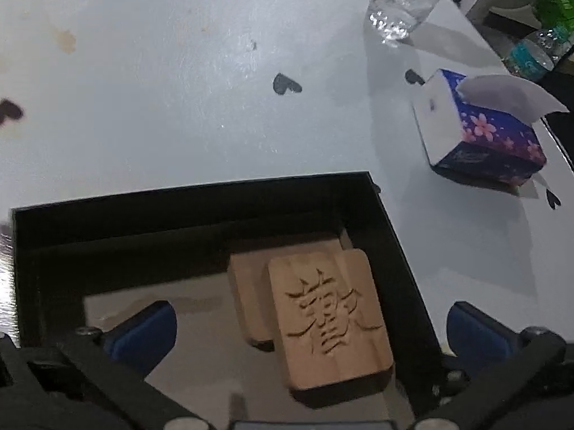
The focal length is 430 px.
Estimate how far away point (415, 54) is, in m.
0.467
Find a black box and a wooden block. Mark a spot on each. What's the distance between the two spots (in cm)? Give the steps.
Black box: at (175, 201), depth ≈ 20.7 cm
Wooden block: at (329, 321), depth ≈ 22.9 cm
Gap across the image ≈ 10.3 cm
Depth gap = 22.9 - 20.7 = 2.2 cm
Distance = √(gap across the image² + depth gap²) = √(10.3² + 2.2²) = 10.5 cm
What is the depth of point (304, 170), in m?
0.321
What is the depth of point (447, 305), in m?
0.310
